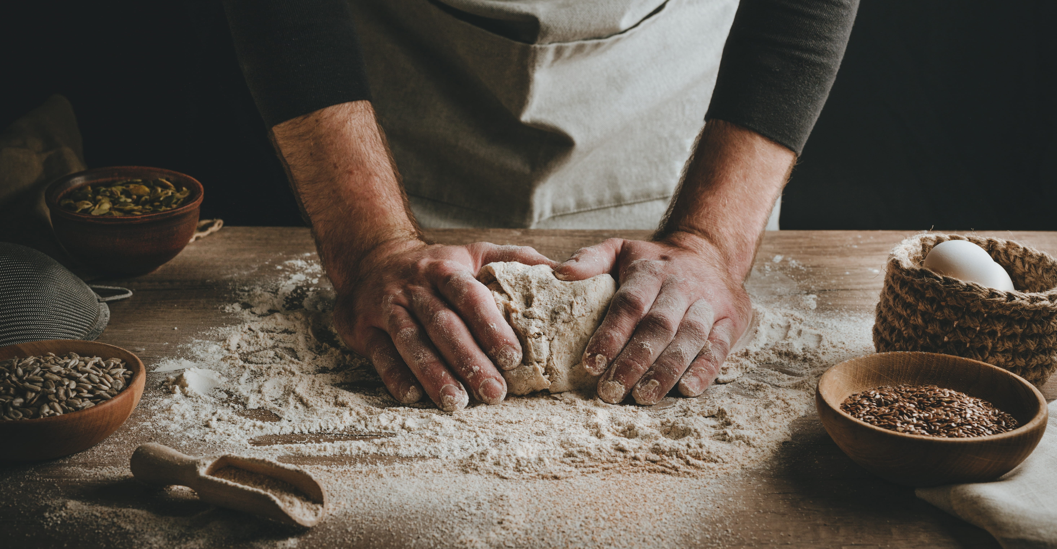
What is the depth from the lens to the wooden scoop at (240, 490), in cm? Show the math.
Opposite edges: (133, 452), (326, 505)
Actual size across the line of sight: about 12.1 cm
Size in pixels = sqrt((326 - 133)^2 + (505 - 452)^2) = 200 px
Focal length: about 1740 px
Depth = focal length * actual size / size in pixels = 1740 * 12.1 / 200 = 105.3 cm
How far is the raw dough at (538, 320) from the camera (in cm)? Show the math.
Opposite edges: (477, 278), (614, 279)
Actual size across the line of sight: about 9.2 cm
Size in pixels = sqrt((614 - 477)^2 + (279 - 278)^2) = 137 px
Depth = focal length * actual size / size in pixels = 1740 * 9.2 / 137 = 116.8 cm
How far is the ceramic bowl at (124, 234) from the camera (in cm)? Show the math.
Opposite edges: (45, 200), (202, 200)
Actual size across the line of sight: about 11.6 cm
Size in pixels = 202 - 45 = 157 px
Depth = focal length * actual size / size in pixels = 1740 * 11.6 / 157 = 128.6 cm
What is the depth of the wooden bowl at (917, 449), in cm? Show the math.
Opposite edges: (817, 412), (1047, 412)
Actual size across the line of sight: about 13.9 cm
Size in pixels = 1047 - 817 = 230 px
Depth = focal length * actual size / size in pixels = 1740 * 13.9 / 230 = 105.2 cm
